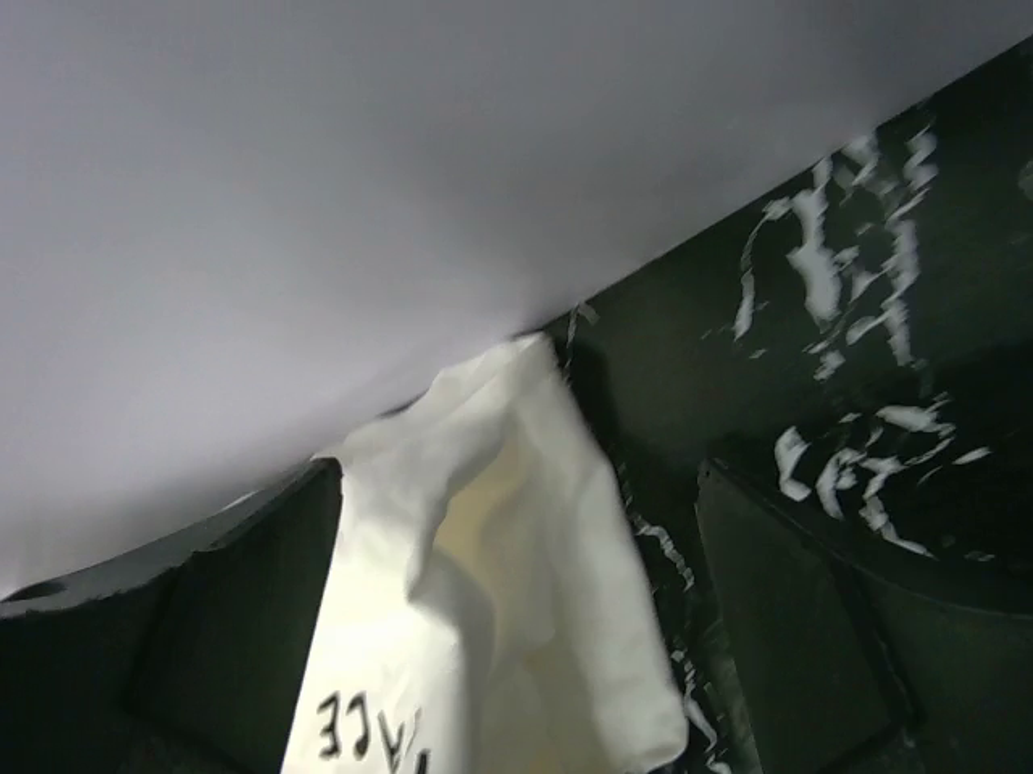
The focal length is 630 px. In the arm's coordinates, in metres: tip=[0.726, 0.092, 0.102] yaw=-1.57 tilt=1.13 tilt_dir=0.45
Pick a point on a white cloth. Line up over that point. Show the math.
White cloth: pixel (525, 652)
Spot straight below the gripper: (685, 467)
Error right in the image: about -0.065 m
Error up in the image: about -0.071 m
Image right, in the arm's axes = (cos(yaw), sin(yaw)) = (cos(-1.57), sin(-1.57)) = (0.001, -1.000)
Image up, in the arm's axes = (-sin(yaw), cos(yaw)) = (1.000, 0.001)
Move = error right * image right + error up * image up = -0.065 * (0.001, -1.000) + (-0.071) * (1.000, 0.001) = (-0.071, 0.065) m
Target = tip + move = (0.726, 0.092) + (-0.071, 0.065) = (0.655, 0.157) m
Distance to move = sqrt((-0.071)^2 + 0.065^2) = 0.096 m
Already lined up (within 0.02 m)? 0.096 >= 0.02, so no
